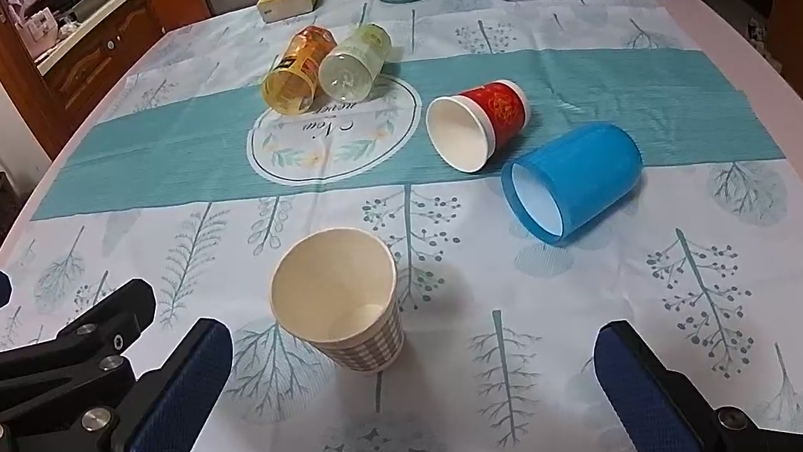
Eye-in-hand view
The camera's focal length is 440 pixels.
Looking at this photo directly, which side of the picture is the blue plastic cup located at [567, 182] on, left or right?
right
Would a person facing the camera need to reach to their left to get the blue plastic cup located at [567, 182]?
yes
